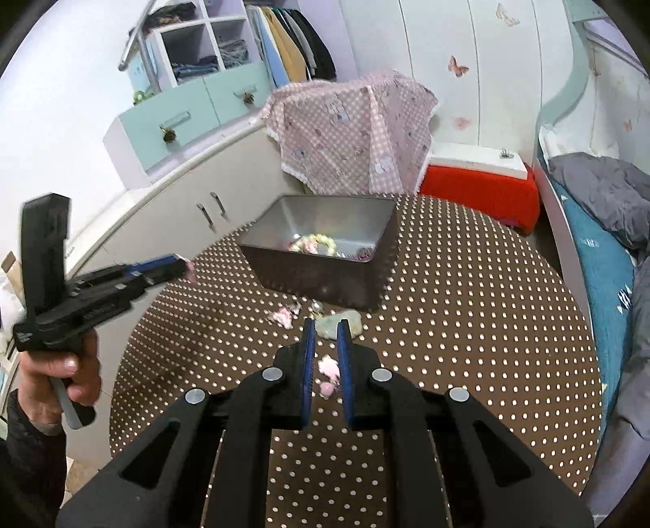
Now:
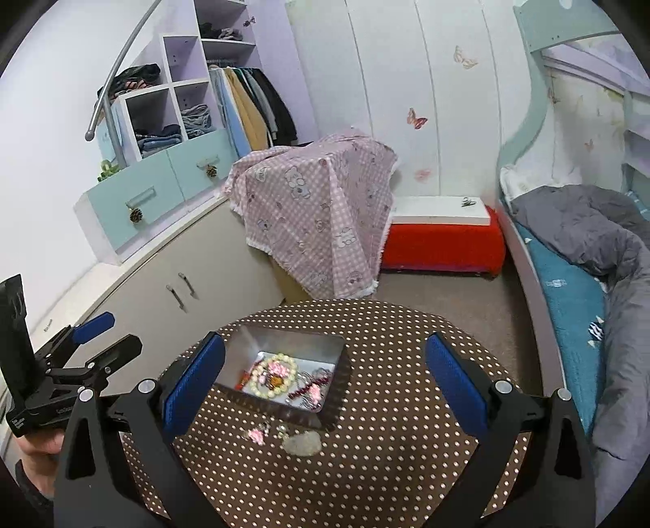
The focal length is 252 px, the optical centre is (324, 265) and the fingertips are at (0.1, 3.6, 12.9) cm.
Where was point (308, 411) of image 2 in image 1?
[355, 263]
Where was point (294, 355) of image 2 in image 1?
[333, 236]
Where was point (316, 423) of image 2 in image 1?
[359, 300]
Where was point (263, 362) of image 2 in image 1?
[298, 242]
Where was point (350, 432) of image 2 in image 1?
[396, 312]
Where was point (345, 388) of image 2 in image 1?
[390, 268]
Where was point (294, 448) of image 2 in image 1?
[329, 329]
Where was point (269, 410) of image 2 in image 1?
[303, 286]
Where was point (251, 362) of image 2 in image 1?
[285, 242]
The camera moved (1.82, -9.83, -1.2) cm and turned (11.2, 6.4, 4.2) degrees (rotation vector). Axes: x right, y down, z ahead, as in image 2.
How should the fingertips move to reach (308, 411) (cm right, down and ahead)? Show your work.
Same point in image 1: (355, 263)
Lens distortion: too large to triangulate
Estimated depth ≈ 20.1 cm
Right of the camera ≈ -1.4 cm
Down from the camera ≈ 13.3 cm
Offset = (right, down, depth) − fingertips = (-1.4, 13.3, 20.1) − (0.1, 3.6, 12.9) = (-1.5, 9.7, 7.2) cm
Would closing now pinch that exact spot? no
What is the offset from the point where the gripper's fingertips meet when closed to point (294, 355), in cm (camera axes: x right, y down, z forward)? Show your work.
Same point in image 1: (333, 236)
Lens distortion: too large to triangulate
Estimated depth ≈ 32.5 cm
Right of the camera ≈ -4.0 cm
Down from the camera ≈ 12.3 cm
Offset = (right, down, depth) − fingertips = (-4.0, 12.3, 32.5) − (0.1, 3.6, 12.9) = (-4.1, 8.7, 19.6) cm
Would closing now pinch that exact spot? no
